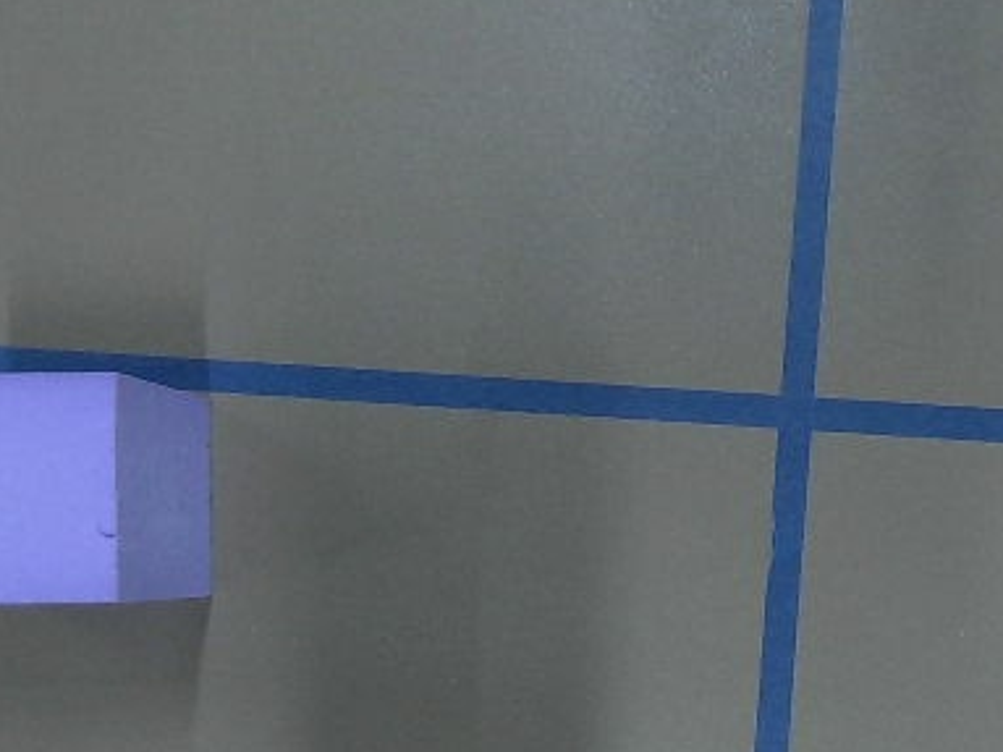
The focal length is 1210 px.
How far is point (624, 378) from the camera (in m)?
0.37
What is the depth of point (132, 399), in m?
0.33
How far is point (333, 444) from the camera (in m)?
0.37
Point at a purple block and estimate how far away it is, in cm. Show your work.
Position in the image: (51, 488)
Opposite edges: (49, 373), (49, 603)
Size in pixels = 603 - 373 = 230 px
Physical size ~ 6.0 cm
Depth = focal length * physical size / size in pixels = 1210 * 6.0 / 230 = 31.6 cm
